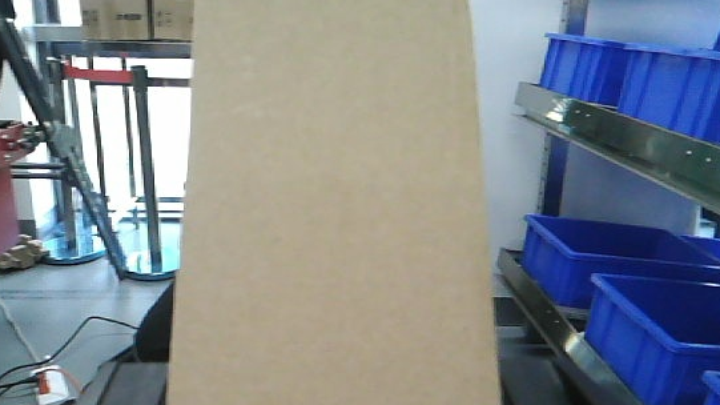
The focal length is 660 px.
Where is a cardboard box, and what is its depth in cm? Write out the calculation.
Location: (333, 192)
Opposite edges: (182, 245), (487, 245)
Apparent size = 487 - 182 = 305 px
Real size ≈ 4.1 cm
Depth = focal length × real size / apparent size = 660 × 4.1 / 305 = 8.9 cm
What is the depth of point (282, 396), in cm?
8.4
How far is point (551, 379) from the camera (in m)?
0.10
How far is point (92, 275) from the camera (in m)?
2.72
